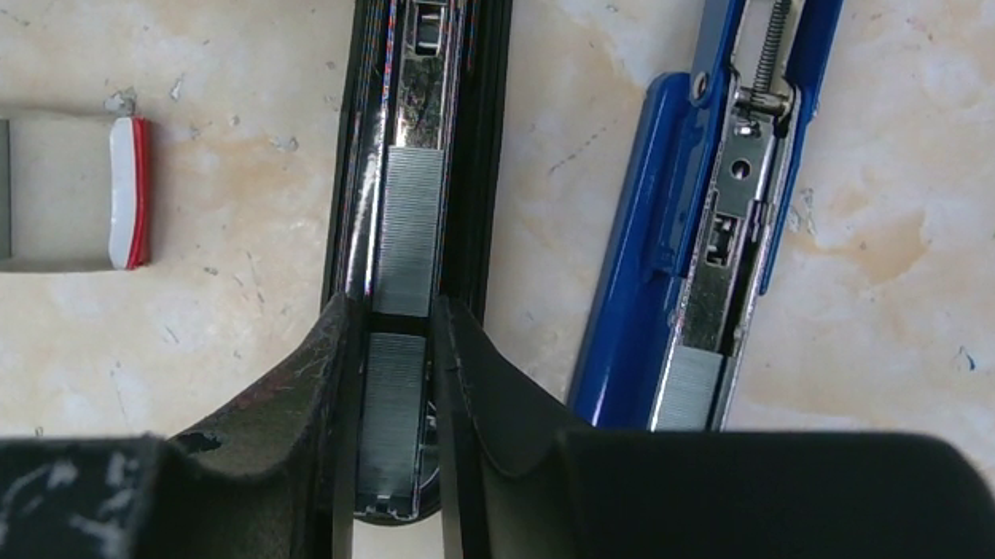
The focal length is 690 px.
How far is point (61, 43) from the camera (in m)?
0.175
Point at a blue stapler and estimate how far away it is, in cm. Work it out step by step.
Pixel: (729, 110)
Edge pixels: (645, 102), (802, 147)
Size in the image = sqrt((802 - 645)^2 + (147 - 102)^2) = 163 px
Physical size: about 3.6 cm
Depth = focal length * physical size / size in the image = 690 * 3.6 / 163 = 15.2 cm
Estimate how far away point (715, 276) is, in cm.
14.5
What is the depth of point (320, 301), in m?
0.176
